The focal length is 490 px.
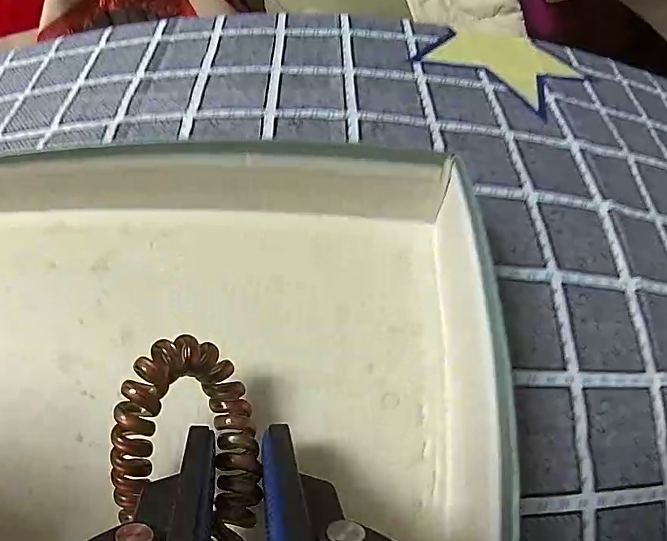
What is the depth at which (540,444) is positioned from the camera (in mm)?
140

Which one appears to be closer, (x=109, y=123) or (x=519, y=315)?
(x=519, y=315)

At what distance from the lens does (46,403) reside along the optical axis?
13.3cm

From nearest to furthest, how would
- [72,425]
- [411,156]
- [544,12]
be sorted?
[72,425] → [411,156] → [544,12]

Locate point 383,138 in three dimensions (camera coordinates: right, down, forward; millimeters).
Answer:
(24, -61, 219)

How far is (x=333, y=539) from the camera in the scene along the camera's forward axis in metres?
0.071

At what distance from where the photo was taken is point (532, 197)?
203 millimetres

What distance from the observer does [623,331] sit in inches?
6.56

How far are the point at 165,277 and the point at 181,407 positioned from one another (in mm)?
50

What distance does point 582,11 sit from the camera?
43.1 centimetres

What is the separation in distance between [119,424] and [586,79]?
0.327m

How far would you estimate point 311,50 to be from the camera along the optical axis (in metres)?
0.262

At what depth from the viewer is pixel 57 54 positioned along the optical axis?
0.268 metres

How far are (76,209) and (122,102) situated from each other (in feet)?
0.275

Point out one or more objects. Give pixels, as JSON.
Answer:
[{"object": "brown coil band", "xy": [181, 413]}]

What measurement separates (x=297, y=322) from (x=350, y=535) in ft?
0.297

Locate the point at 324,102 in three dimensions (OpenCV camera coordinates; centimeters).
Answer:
(-0.2, -8.3, 23.2)

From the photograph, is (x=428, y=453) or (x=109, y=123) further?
(x=109, y=123)
